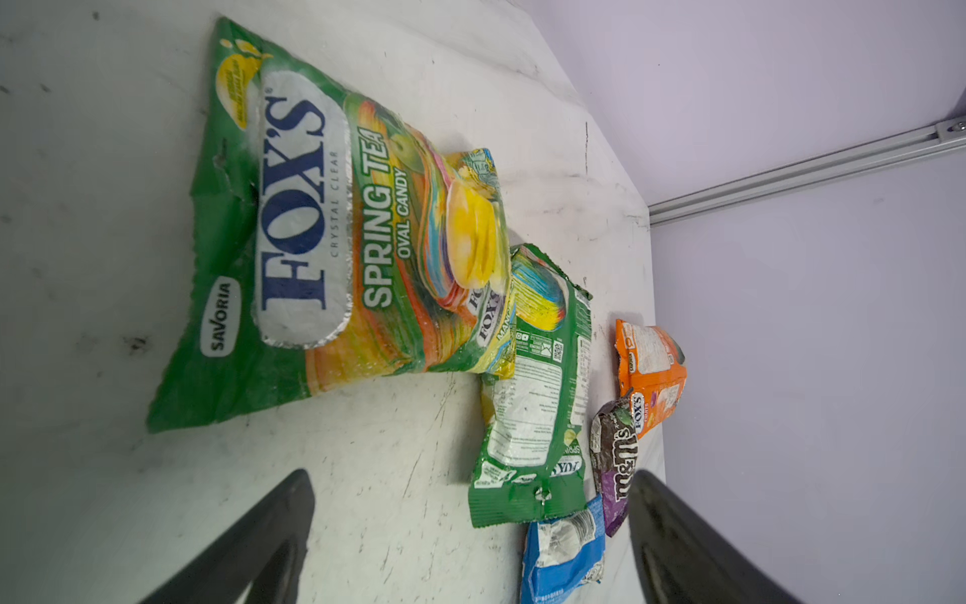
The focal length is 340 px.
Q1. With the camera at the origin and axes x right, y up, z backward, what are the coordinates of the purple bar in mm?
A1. 132, -141, -313

